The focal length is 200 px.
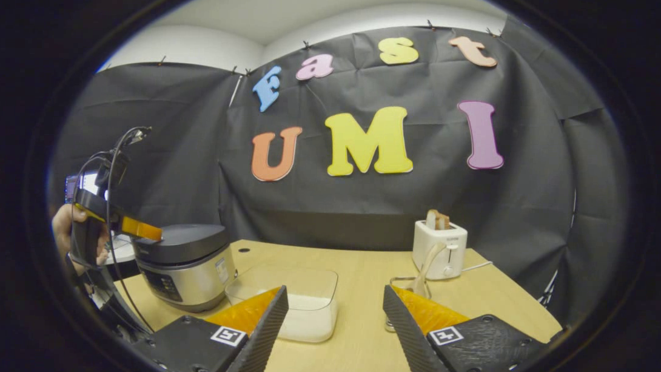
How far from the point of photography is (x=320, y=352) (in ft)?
0.712

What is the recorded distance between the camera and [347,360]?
0.192m

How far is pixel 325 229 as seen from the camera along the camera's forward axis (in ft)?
2.842

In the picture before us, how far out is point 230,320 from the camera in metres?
0.072

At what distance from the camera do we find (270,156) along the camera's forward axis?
3.422ft

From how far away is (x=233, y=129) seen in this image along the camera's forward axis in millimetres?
1171

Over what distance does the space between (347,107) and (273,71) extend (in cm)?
73.7

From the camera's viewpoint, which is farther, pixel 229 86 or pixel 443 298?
pixel 229 86

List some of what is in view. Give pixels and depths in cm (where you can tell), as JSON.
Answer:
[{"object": "glossy cream toaster", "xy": [425, 241], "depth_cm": 52.3}, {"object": "wire chopstick holder", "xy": [403, 286]}, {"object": "light wood bench", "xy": [372, 356], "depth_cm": 19.8}]

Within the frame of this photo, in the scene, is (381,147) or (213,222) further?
(213,222)

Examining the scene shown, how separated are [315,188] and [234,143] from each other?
0.668m

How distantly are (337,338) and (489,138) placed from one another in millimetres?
873

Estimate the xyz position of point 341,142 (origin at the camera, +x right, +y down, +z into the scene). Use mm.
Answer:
(49, -221, 864)

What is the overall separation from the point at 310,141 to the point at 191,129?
790mm

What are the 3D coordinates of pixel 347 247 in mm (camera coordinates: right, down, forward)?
(77, 303, 831)

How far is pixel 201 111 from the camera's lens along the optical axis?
1.033 m

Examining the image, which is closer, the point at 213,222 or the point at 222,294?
the point at 222,294

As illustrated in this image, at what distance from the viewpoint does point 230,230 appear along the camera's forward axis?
1.119 meters
